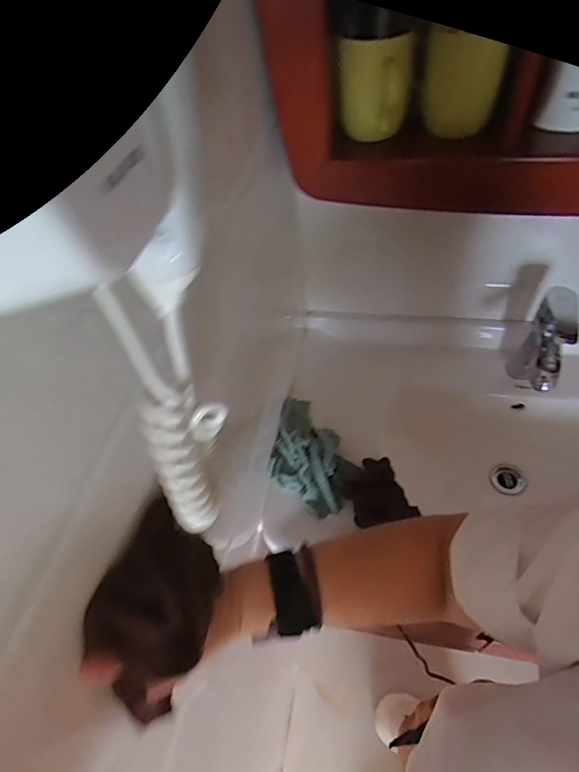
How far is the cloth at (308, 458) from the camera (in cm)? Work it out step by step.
Edges: (278, 426), (345, 504)
Physical size ≈ 16.6 cm
Size in pixels = √((345 − 278)² + (504 − 426)²) = 103 px
Focal length ≈ 450 px
Depth = focal length × physical size / size in pixels = 450 × 16.6 / 103 = 72.5 cm
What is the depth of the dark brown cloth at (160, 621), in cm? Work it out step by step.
Edges: (160, 491), (142, 724)
Physical size ≈ 16.3 cm
Size in pixels = √((160 − 142)² + (724 − 491)²) = 234 px
Depth = focal length × physical size / size in pixels = 450 × 16.3 / 234 = 31.3 cm
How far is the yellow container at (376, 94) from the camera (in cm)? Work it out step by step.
Edges: (374, 39), (374, 142)
Physical size ≈ 11.5 cm
Size in pixels = 142 − 39 = 103 px
Depth = focal length × physical size / size in pixels = 450 × 11.5 / 103 = 50.2 cm
